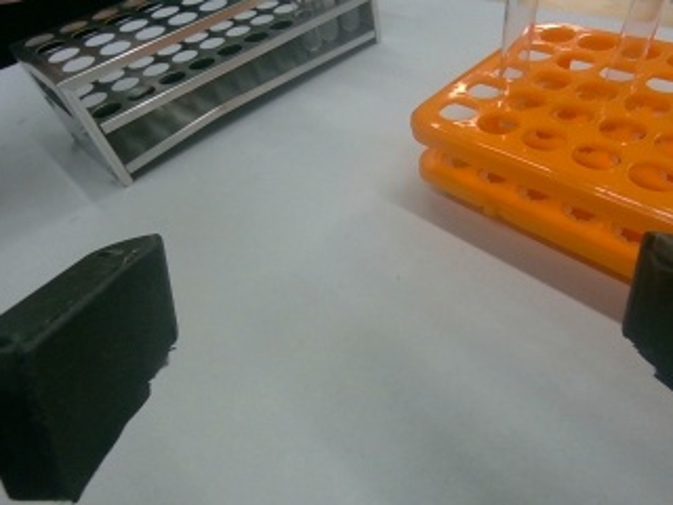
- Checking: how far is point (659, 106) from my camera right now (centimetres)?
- 19.0cm.
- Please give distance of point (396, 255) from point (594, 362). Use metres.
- 0.097m.
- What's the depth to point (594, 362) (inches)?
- 6.6in.
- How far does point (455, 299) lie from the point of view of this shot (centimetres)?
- 19.9cm.
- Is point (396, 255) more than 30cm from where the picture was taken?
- Nope.
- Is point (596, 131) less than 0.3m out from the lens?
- Yep.
